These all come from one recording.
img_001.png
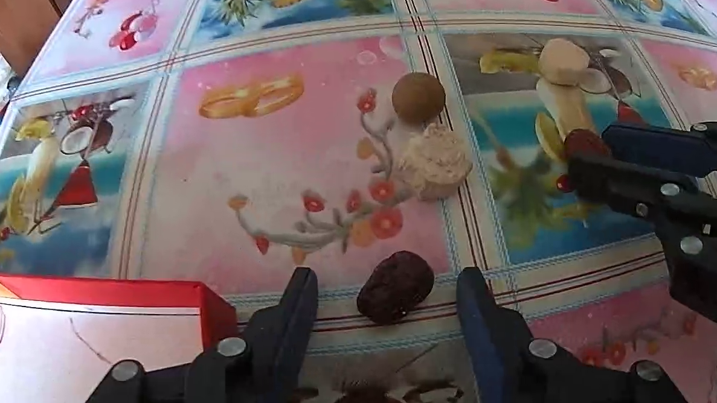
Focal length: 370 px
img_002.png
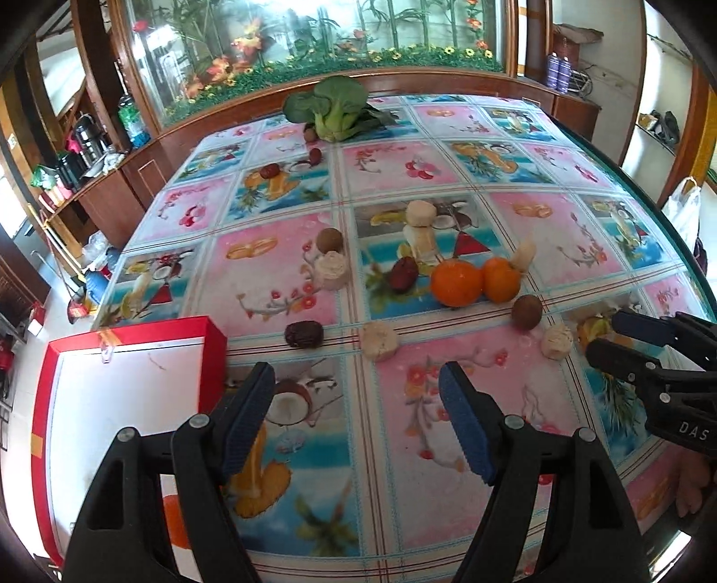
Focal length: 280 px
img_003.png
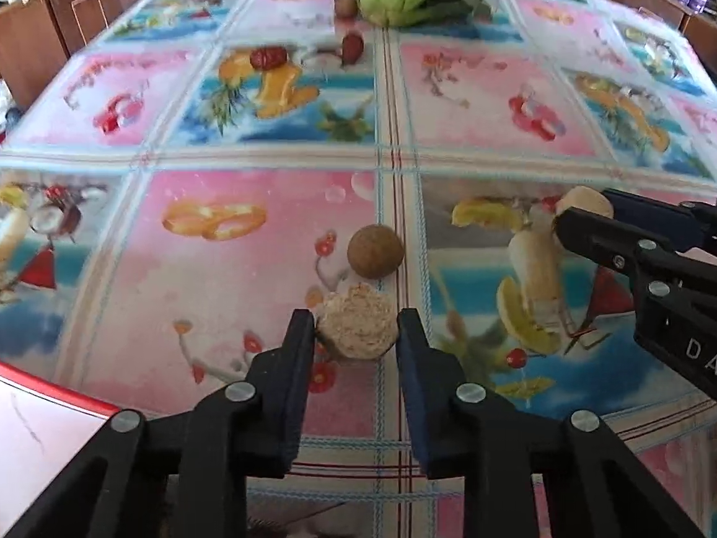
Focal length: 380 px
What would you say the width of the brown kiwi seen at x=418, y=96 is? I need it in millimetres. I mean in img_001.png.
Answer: Looks like 23 millimetres.
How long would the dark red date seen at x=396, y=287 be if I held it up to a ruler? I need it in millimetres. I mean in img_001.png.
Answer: close to 26 millimetres
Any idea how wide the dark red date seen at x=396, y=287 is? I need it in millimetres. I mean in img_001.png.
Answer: 19 millimetres, roughly.
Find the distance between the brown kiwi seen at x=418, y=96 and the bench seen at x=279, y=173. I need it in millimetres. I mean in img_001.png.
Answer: Looks like 64 millimetres.
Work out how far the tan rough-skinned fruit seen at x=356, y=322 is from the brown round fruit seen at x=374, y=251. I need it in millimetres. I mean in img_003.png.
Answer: Best guess: 41 millimetres.
